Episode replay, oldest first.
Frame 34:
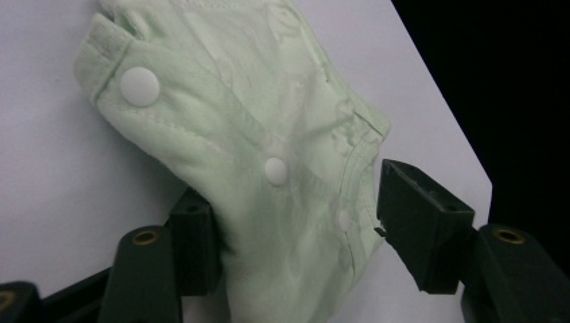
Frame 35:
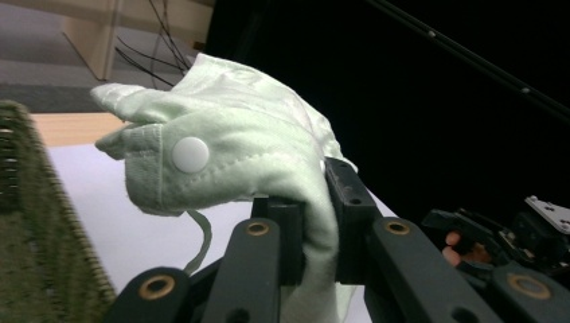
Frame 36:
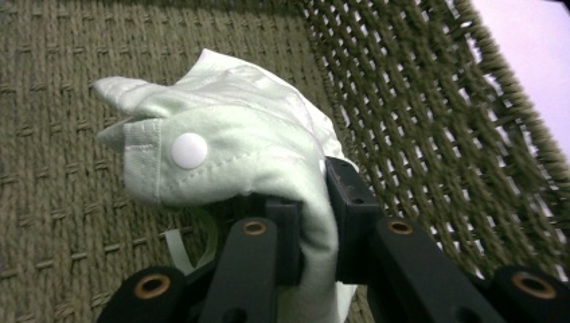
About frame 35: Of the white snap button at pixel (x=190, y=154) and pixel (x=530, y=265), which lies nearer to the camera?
the white snap button at pixel (x=190, y=154)
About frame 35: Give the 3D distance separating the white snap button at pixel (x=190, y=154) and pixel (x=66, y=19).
2358 mm
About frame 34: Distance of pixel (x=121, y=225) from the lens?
87 mm
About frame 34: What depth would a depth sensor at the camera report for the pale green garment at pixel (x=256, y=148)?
76 mm
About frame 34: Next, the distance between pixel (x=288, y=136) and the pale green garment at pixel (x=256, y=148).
16 mm
